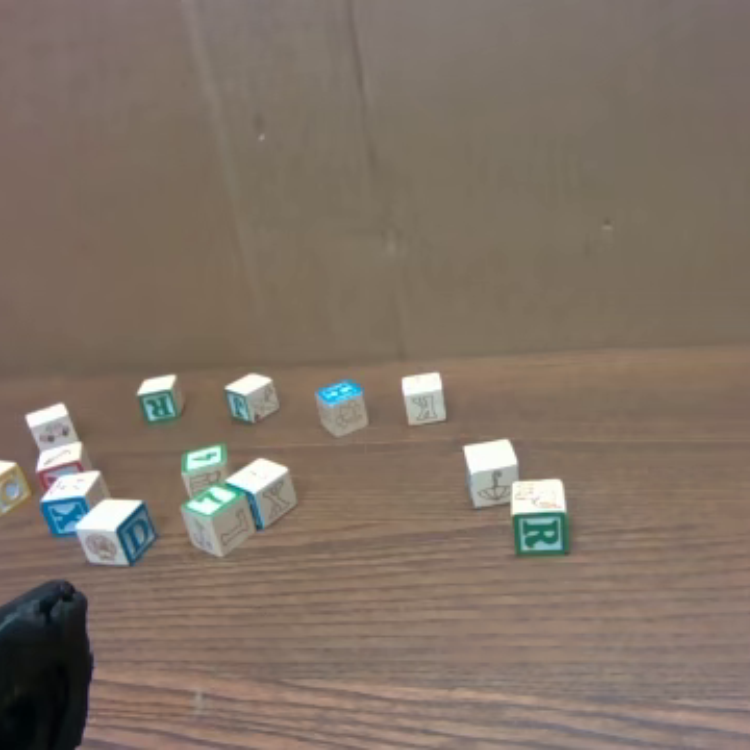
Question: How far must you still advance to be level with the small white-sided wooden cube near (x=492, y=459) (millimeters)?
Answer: 288

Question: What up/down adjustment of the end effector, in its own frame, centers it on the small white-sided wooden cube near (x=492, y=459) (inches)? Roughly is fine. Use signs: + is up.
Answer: -6

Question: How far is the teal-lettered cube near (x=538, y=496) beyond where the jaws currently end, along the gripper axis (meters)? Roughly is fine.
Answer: 0.24

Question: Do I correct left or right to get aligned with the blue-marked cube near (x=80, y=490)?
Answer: left

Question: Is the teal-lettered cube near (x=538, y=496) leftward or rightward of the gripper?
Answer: right

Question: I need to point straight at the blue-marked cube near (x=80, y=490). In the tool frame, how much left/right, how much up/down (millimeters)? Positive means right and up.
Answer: [-246, -190]

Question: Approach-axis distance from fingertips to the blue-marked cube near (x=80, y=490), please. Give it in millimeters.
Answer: 306

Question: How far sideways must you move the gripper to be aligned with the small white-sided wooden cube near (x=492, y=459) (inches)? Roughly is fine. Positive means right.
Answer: 1

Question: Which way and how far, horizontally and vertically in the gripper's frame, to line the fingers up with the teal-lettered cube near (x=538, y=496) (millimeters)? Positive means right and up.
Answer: [52, -149]

